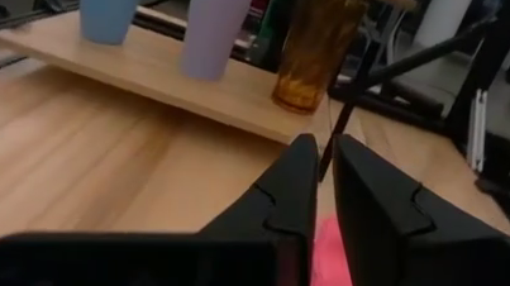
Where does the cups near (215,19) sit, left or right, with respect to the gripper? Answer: left
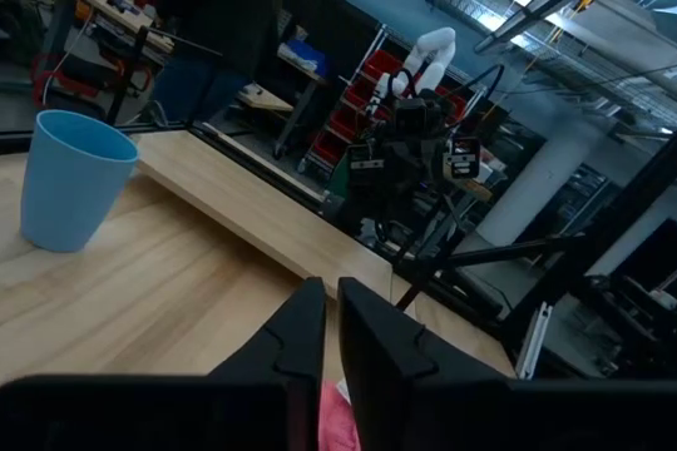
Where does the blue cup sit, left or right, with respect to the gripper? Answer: left
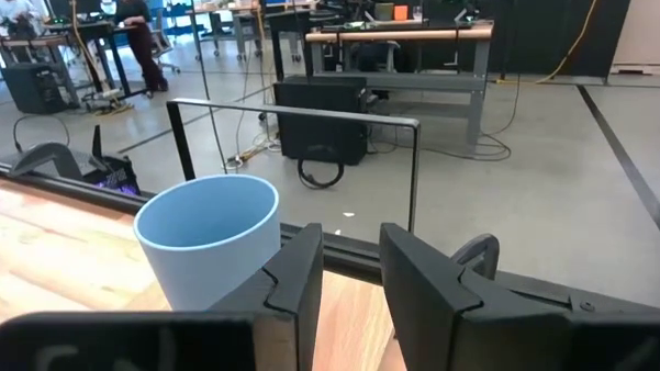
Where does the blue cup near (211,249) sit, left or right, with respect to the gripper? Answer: left
